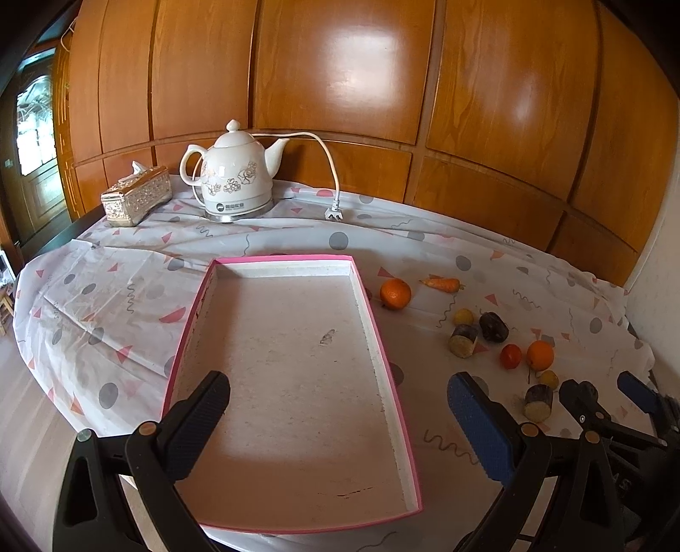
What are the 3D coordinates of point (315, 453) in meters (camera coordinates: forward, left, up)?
(0.177, 0.018, -0.123)

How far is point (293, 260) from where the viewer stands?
0.329 metres

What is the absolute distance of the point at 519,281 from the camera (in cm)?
39.7

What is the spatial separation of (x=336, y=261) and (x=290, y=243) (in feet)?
0.324

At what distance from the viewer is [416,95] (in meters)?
0.374

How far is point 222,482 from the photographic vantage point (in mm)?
146

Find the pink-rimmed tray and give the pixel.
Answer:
(384,352)

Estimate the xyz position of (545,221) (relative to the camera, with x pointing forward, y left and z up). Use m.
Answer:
(0.444, -0.480, 0.172)

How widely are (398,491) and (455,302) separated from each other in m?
0.266

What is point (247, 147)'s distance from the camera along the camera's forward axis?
1.328 ft

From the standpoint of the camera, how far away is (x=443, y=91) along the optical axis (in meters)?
0.353

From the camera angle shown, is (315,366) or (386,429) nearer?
(386,429)

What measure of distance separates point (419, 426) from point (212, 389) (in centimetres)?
18.5

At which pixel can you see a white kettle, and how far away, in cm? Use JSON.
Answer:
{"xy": [236, 184], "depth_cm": 41.7}

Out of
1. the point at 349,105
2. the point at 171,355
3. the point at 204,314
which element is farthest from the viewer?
the point at 349,105

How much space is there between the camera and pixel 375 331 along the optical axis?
0.245 m

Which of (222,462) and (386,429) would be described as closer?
(222,462)

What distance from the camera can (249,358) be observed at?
0.238m

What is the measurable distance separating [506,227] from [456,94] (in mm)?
312
